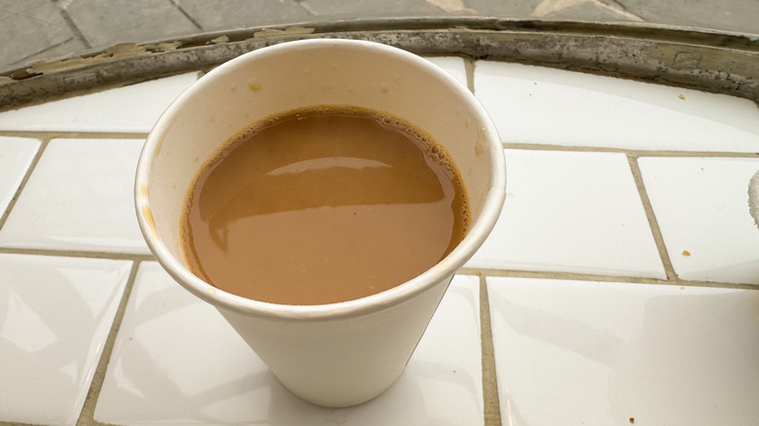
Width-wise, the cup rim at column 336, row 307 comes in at 84 millimeters.
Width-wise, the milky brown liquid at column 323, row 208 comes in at 56 millimeters.
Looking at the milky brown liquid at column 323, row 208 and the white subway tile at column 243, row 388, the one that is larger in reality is the white subway tile.
